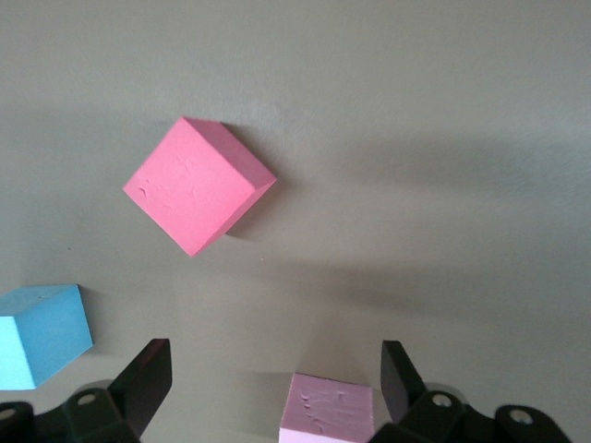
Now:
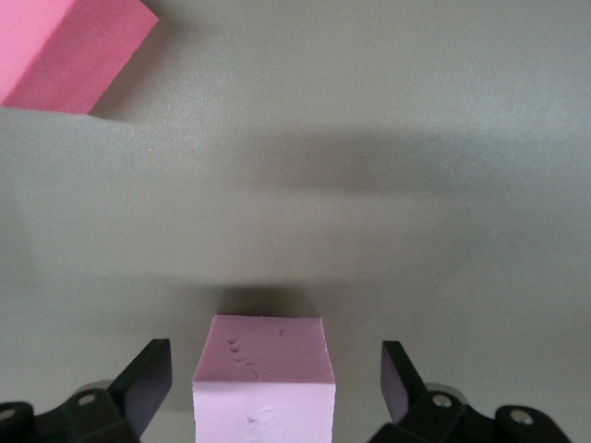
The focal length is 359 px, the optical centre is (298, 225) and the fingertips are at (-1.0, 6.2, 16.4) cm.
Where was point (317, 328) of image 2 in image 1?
[367, 396]
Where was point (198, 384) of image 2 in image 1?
[282, 431]
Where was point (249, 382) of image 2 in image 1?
[316, 435]
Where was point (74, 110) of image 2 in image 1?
[219, 237]
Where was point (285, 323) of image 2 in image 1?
[344, 388]
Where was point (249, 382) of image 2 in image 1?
[316, 434]
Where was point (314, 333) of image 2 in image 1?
[364, 400]
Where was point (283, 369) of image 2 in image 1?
[340, 428]
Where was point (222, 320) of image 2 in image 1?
[298, 379]
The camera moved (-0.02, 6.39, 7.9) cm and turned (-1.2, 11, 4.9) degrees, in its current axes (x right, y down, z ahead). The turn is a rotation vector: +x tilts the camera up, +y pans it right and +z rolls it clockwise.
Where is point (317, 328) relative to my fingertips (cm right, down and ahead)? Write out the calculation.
In image 1: (367, 396)
Lens distortion: small
Corrected for the turn = (367, 396) rotated by (1.2, -11, -4.9) degrees = (311, 380)
Disparity in y = 380 − 328 = 52 px
Pixels from centre = 380 − 225 = 155 px
Depth = (focal length × move down − pixels from centre × move ahead) ÷ disparity = (359 × 6.39 − 155 × 7.9) ÷ 52 = (2294.01 − 1224.5) ÷ 52 = 1069.51 ÷ 52 = 20.6 cm
Right of the camera = (x − centre x) × depth ÷ focal length = (317 − 298) × 20.6 ÷ 359 = 1.1 cm
Down from the camera = (y − centre y) × depth ÷ focal length = (328 − 225) × 20.6 ÷ 359 = 5.9 cm
From the fingertips = (right, down, depth) − fingertips = (1.1, 5.9, 20.6) − (-1.0, 6.2, 16.4) = (2.1, -0.3, 4.2) cm
Between the fingers? no
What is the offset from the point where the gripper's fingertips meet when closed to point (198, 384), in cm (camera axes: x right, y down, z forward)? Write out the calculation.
In image 1: (282, 431)
Lens distortion: small
Corrected for the turn = (282, 431) rotated by (1.2, -11, -4.9) degrees = (230, 429)
Disparity in y = 429 − 384 = 45 px
Pixels from centre = 429 − 225 = 204 px
Depth = (focal length × move down − pixels from centre × move ahead) ÷ disparity = (359 × 6.39 − 204 × 7.9) ÷ 45 = (2294.01 − 1611.6) ÷ 45 = 682.41 ÷ 45 = 15.2 cm
Right of the camera = (x − centre x) × depth ÷ focal length = (198 − 298) × 15.2 ÷ 359 = -4.2 cm
Down from the camera = (y − centre y) × depth ÷ focal length = (384 − 225) × 15.2 ÷ 359 = 6.7 cm
From the fingertips = (right, down, depth) − fingertips = (-4.2, 6.7, 15.2) − (-1.0, 6.2, 16.4) = (-3.2, 0.5, -1.2) cm
Between the fingers? maybe
